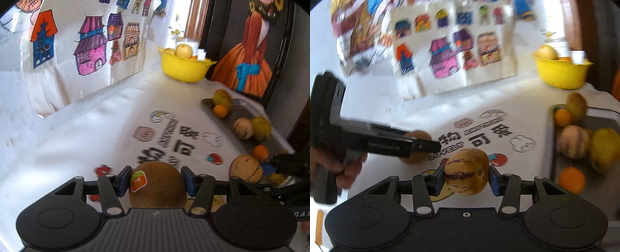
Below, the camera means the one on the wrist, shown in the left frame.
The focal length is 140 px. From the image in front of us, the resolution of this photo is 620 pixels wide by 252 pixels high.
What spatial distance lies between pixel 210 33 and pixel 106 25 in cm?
68.4

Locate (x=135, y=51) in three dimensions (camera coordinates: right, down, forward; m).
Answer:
(-0.057, -0.229, 0.344)

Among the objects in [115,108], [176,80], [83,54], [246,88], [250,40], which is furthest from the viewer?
[246,88]

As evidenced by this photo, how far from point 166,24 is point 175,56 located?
7.33 inches

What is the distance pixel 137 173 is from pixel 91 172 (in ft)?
0.25

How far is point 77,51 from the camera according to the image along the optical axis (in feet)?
0.60

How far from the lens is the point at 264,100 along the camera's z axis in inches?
39.90

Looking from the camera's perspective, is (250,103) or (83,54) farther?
(250,103)

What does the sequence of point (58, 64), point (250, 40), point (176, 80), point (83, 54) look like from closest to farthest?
1. point (58, 64)
2. point (83, 54)
3. point (176, 80)
4. point (250, 40)

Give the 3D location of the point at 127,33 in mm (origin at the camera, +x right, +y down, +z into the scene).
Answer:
(-68, -243, 278)

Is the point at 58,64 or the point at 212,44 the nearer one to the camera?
the point at 58,64

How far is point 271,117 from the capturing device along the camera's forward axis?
115.7 centimetres

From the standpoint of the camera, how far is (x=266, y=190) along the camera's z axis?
105 millimetres

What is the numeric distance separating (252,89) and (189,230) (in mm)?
1209

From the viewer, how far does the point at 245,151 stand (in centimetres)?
24.3

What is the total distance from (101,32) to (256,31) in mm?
1008

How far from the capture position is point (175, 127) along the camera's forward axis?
273 mm

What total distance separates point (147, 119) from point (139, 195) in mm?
181

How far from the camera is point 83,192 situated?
7.7 centimetres

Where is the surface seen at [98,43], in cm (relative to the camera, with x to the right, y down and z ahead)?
(-10.8, -17.0, 21.4)

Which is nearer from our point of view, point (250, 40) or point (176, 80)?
point (176, 80)

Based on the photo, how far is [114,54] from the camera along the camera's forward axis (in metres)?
0.27

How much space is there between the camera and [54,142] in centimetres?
18.6
